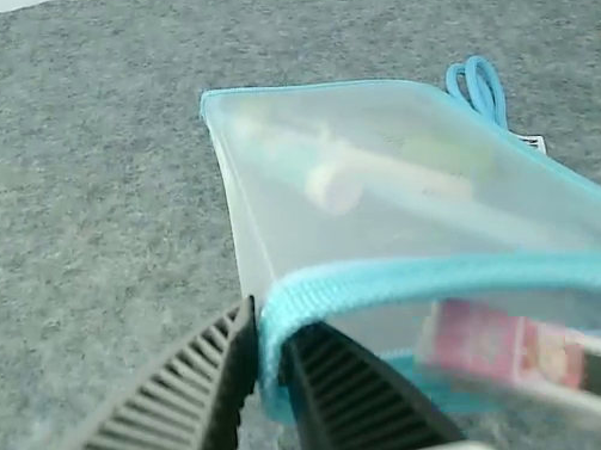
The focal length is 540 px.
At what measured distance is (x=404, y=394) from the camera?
0.294 ft

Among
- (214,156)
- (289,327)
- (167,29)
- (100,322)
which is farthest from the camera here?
(167,29)

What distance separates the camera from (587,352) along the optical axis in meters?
0.112

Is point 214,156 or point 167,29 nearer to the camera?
point 214,156

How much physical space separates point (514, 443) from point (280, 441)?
0.253 feet

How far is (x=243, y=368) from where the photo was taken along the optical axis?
10.9 cm

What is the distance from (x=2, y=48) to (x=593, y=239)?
0.365m

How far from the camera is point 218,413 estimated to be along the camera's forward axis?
0.090 metres

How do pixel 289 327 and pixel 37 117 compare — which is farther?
pixel 37 117

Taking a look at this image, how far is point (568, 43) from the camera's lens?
0.313 meters

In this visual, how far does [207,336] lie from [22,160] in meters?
0.232

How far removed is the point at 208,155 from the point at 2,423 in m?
0.148

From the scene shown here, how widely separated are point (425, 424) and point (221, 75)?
10.91 inches

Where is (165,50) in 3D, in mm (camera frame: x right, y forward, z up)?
(-85, 343, 110)

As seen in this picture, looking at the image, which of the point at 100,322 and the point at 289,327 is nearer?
the point at 289,327

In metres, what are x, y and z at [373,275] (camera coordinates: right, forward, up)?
(0.016, 0.120, -0.011)

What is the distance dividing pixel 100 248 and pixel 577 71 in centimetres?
26.9

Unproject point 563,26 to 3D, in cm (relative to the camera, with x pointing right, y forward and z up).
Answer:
(16.0, 32.5, 12.1)

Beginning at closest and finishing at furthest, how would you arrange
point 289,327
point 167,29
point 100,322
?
point 289,327
point 100,322
point 167,29

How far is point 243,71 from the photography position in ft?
1.066

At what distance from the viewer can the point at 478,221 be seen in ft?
0.709

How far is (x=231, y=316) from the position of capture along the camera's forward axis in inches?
4.62

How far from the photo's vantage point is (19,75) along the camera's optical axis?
0.340m
